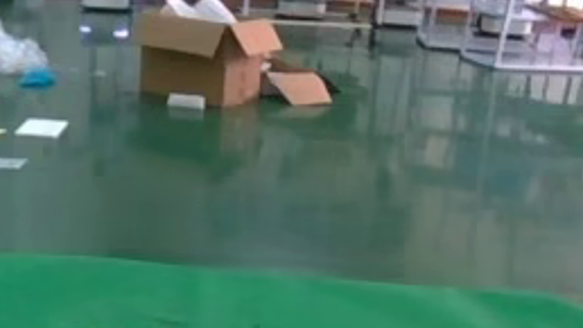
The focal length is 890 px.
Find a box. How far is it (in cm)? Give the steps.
Position in the image: (211, 59)
Edge pixels: (142, 55), (261, 66)
Apparent size = √((261 − 142)² + (66 − 55)²) = 120 px
Physical size ≈ 57.3 cm
Distance = focal length × physical size ÷ apparent size = 890 × 57.3 ÷ 120 = 425.0 cm
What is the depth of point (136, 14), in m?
5.942
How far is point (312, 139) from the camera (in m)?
3.885
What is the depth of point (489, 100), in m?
4.573
